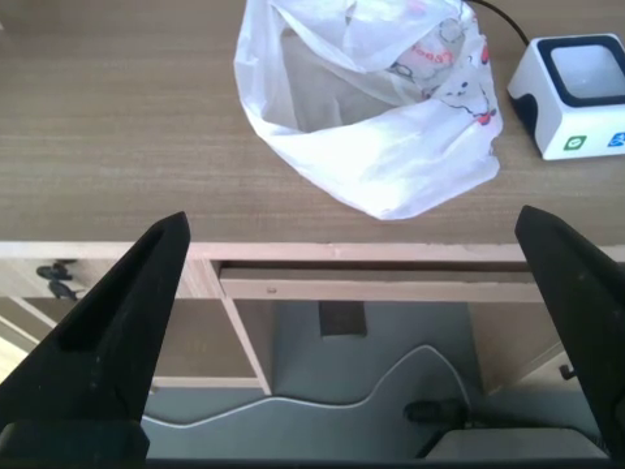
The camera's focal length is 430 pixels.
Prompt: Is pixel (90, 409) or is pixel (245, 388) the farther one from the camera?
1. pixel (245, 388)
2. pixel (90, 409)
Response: 1

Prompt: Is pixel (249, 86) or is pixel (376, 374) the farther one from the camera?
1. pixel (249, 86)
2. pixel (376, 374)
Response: 2

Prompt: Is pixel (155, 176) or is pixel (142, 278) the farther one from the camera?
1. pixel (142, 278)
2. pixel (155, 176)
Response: 2

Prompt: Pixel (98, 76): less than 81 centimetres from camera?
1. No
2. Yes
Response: 2

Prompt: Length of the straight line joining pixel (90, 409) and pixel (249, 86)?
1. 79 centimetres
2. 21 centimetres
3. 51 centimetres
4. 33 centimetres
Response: 4

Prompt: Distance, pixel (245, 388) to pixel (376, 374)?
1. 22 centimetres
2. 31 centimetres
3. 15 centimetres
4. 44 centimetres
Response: 2

